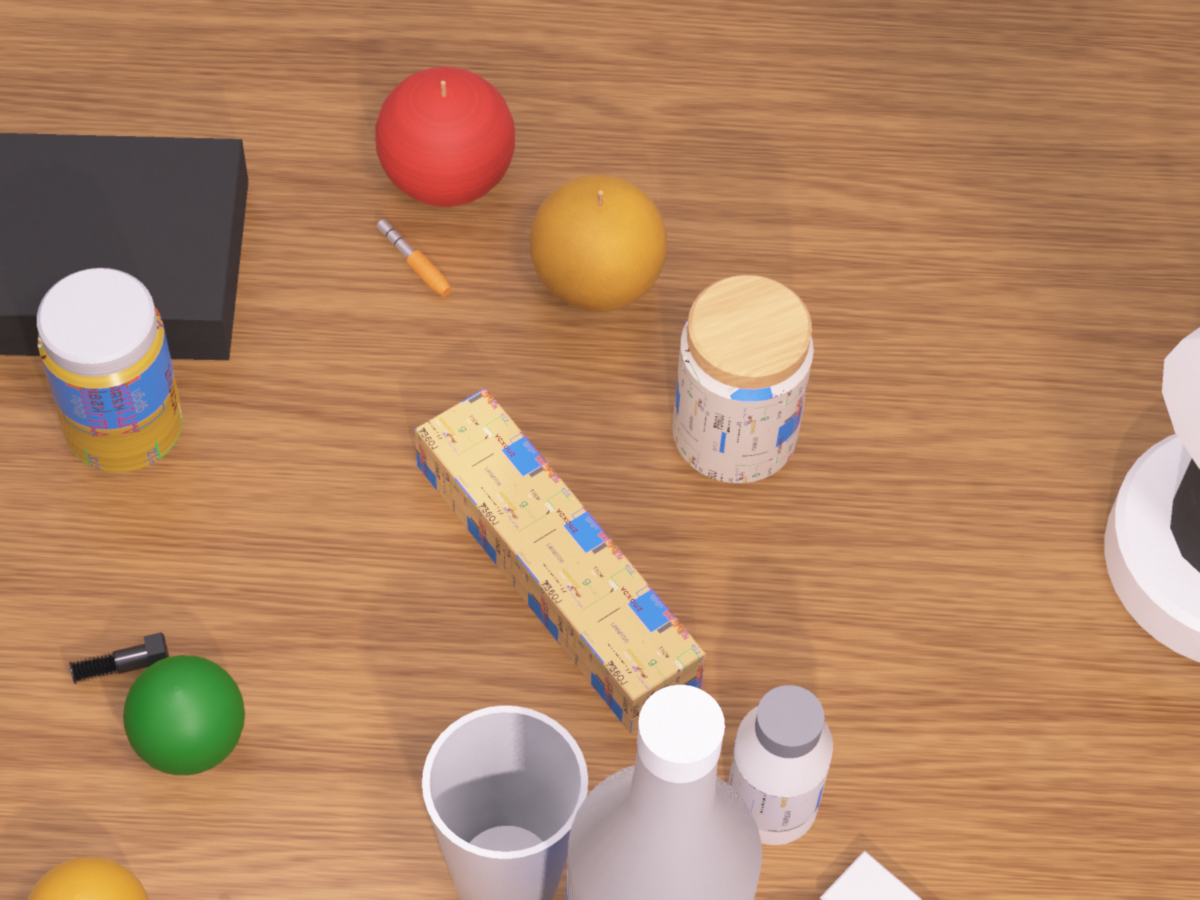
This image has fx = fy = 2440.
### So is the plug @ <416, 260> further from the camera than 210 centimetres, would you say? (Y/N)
N

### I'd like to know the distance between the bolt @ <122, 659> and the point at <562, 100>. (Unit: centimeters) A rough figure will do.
~42 centimetres

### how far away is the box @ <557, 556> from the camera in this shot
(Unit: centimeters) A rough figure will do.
~119 centimetres

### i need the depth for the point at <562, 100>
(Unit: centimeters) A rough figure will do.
~139 centimetres

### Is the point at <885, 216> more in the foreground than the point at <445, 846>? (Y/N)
N

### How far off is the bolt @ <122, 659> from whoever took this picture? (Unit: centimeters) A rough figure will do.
~118 centimetres

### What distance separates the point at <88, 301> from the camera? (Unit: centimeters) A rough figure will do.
~118 centimetres

